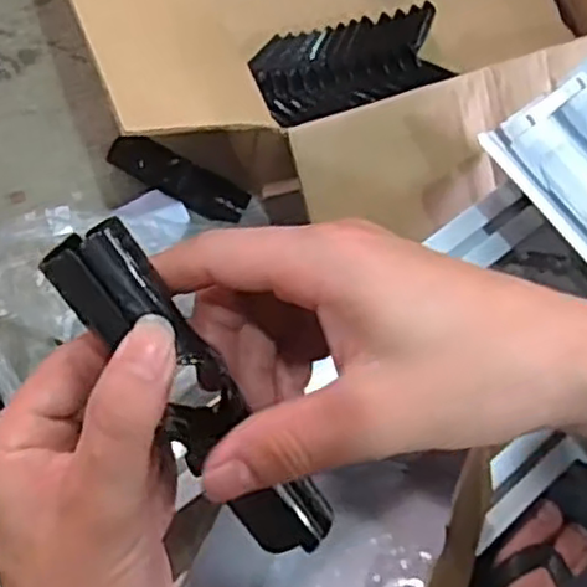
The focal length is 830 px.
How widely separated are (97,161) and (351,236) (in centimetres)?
50.8

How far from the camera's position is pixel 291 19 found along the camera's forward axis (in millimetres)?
696

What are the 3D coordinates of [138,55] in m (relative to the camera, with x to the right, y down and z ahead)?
(-0.108, -0.167, 0.560)

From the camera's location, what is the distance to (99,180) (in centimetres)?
72.0

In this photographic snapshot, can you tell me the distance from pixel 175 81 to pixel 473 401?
0.382 metres

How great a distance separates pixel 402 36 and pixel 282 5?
110 millimetres

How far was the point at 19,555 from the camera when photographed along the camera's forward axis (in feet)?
0.874

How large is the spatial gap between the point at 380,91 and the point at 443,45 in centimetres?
9.8

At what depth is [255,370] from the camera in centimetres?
32.1

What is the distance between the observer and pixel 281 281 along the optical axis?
0.268 metres

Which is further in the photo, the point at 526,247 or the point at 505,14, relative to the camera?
the point at 505,14

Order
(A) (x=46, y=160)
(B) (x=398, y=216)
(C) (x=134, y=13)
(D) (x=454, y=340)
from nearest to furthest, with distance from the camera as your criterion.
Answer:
(D) (x=454, y=340) < (C) (x=134, y=13) < (B) (x=398, y=216) < (A) (x=46, y=160)

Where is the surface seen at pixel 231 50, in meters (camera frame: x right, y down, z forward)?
(-0.048, -0.189, 0.629)

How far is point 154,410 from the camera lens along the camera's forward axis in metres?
0.259

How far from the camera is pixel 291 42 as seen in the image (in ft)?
2.192

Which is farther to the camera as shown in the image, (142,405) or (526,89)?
(526,89)

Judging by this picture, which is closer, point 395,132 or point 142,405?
point 142,405

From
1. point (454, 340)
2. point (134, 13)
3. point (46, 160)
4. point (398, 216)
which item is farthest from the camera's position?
point (46, 160)

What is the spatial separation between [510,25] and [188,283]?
0.561m

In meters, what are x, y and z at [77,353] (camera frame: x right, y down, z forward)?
(-0.078, 0.021, 0.296)

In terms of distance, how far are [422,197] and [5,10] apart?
43.6cm

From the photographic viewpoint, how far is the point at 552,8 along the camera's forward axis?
0.765 m

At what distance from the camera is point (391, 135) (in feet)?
2.081
